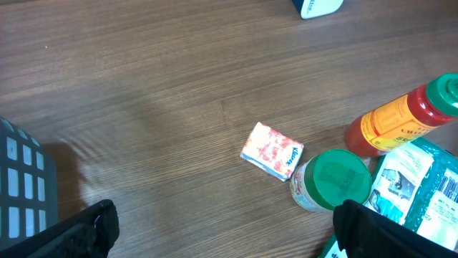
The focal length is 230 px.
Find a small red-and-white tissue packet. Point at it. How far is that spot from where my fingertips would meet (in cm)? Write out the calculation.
Where the fingertips would meet: at (227, 211), depth: about 9.5 cm
Small red-and-white tissue packet: at (270, 150), depth: about 31.5 cm
Ahead = object depth - fingertip depth = 31.5 - 9.5 = 22.0 cm
Right of the fingertips: about 5.7 cm
Down from the fingertips: about -0.5 cm
Straight-line distance = sqrt(ahead^2 + right^2 + down^2) = sqrt(22.0^2 + 5.7^2 + (-0.5)^2) = 22.7 cm
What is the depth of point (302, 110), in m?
0.370
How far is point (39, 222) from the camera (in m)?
0.242
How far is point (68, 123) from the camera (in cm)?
33.9
